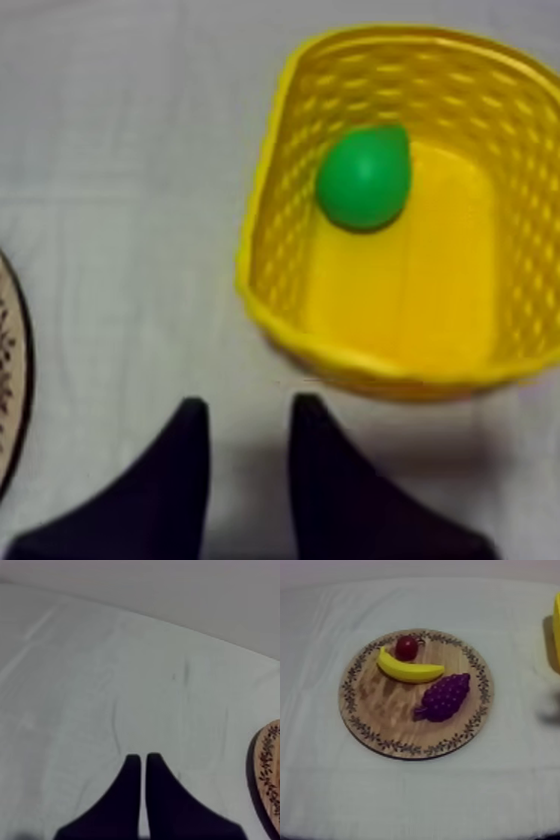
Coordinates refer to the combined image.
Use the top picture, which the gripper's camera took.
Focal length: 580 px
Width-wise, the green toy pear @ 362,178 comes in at 61 millimetres.
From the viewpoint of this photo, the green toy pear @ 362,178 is 355 millimetres away.
